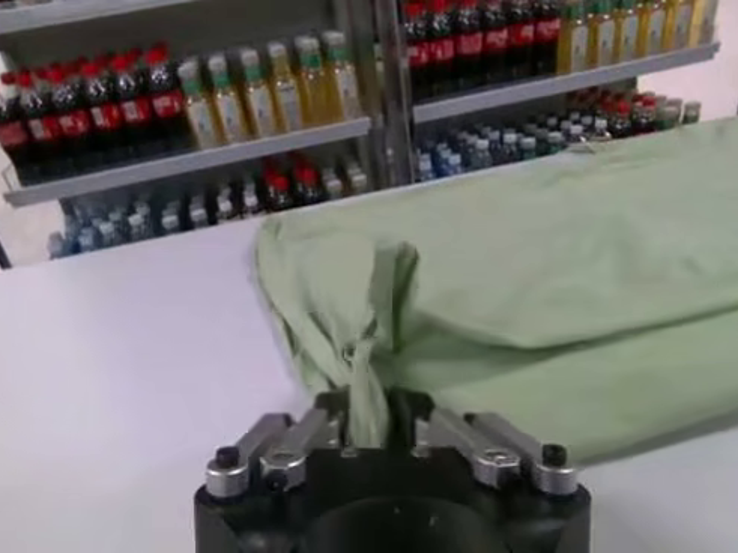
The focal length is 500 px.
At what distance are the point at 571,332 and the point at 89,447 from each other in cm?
25.3

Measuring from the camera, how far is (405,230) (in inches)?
16.12

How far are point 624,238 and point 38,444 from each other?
0.37 m

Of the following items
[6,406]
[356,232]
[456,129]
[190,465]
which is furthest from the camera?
[456,129]

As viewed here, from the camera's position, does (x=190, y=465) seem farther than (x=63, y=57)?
No

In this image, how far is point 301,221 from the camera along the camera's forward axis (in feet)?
1.47

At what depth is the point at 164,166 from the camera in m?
1.17

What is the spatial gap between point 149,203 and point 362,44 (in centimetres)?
73.7

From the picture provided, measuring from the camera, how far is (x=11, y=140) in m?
1.10

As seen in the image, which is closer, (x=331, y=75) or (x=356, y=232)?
(x=356, y=232)

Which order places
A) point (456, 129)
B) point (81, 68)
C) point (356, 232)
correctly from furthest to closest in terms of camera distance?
point (456, 129)
point (81, 68)
point (356, 232)

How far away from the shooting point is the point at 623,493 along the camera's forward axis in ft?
0.60

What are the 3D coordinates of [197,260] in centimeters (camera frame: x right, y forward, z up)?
(-14.3, 40.7, 1.3)

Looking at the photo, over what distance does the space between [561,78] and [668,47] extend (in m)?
0.34

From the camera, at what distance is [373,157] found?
1.30m

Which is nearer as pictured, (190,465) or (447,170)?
(190,465)

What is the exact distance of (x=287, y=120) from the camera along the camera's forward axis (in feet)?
4.02

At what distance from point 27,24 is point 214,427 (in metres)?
1.19

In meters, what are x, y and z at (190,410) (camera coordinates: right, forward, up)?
(-0.090, 0.245, -0.068)

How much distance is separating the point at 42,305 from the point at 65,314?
3.4 centimetres

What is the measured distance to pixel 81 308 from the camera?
0.36 metres

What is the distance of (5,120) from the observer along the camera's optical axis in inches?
42.75

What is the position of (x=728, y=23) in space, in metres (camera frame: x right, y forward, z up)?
(1.096, 1.574, 0.772)
